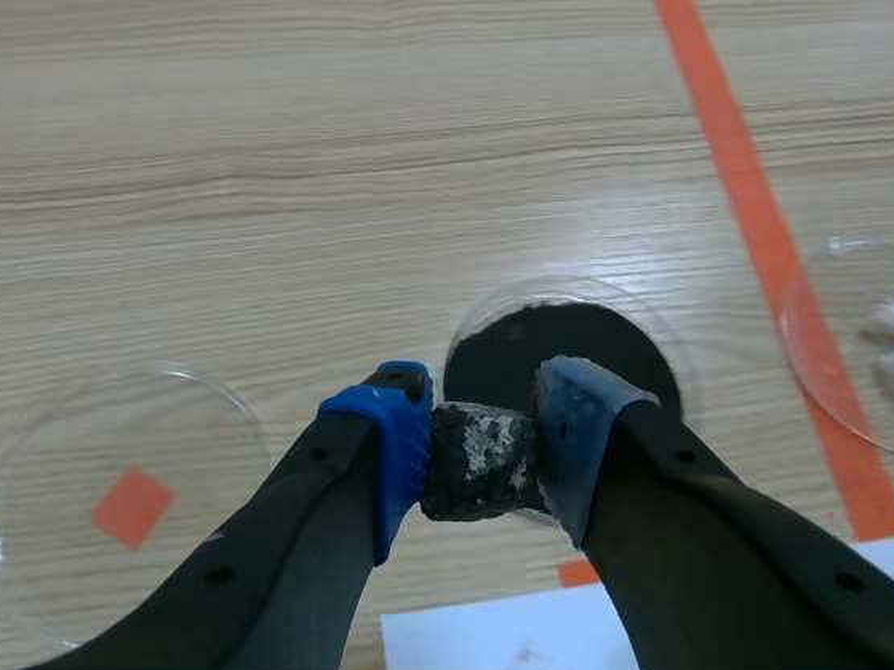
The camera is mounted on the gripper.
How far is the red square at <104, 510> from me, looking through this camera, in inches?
Its depth is about 8.0 inches.
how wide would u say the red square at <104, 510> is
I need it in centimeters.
Roughly 1.9 centimeters.
